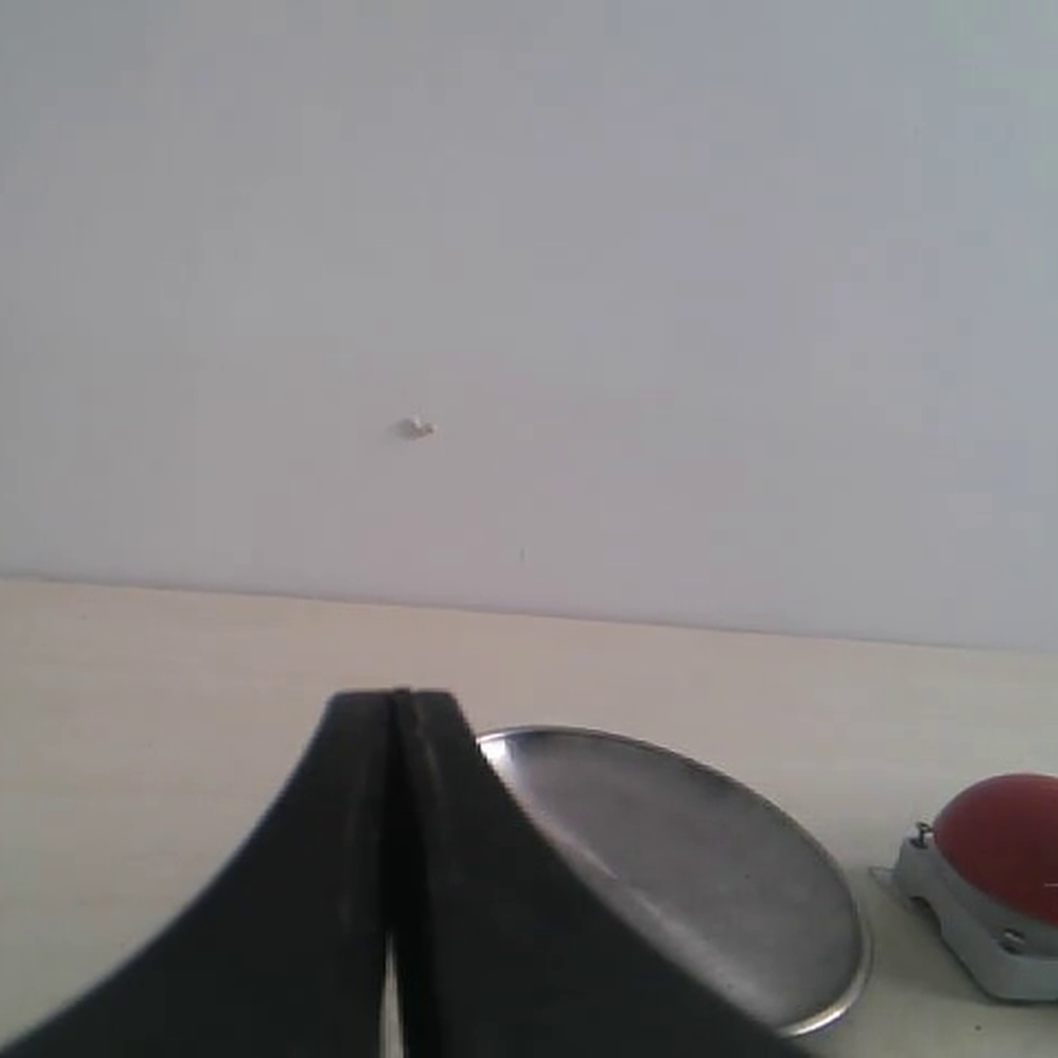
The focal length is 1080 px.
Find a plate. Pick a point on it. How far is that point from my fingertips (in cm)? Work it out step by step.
Where the fingertips would meet: at (403, 768), depth ≈ 12.0 cm
Plate: at (691, 849), depth ≈ 51.8 cm
Ahead = object depth - fingertip depth = 51.8 - 12.0 = 39.8 cm
Right of the fingertips ≈ 14.2 cm
Down from the fingertips ≈ 14.4 cm
Distance = sqrt(ahead^2 + right^2 + down^2) = sqrt(39.8^2 + 14.2^2 + 14.4^2) = 44.6 cm
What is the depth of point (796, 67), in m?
0.632
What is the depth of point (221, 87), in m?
0.592
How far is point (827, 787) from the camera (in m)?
0.594
